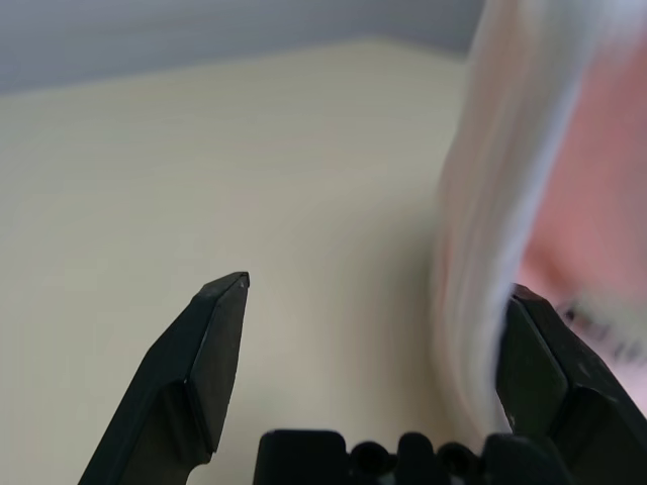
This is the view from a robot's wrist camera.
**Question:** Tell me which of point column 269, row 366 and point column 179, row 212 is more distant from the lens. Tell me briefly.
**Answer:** I'd go with point column 179, row 212.

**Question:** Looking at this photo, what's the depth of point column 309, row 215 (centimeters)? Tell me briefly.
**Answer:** Looks like 35 cm.

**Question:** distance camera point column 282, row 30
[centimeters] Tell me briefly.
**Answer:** Point column 282, row 30 sits about 79 cm away.

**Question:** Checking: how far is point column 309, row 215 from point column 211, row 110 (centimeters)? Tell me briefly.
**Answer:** It comes to 31 cm.

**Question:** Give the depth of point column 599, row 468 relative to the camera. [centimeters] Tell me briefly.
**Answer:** 7 cm.

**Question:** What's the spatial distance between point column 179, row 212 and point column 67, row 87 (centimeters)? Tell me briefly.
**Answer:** Straight line: 50 cm.

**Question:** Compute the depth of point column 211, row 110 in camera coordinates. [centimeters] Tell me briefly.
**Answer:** Maybe 57 cm.

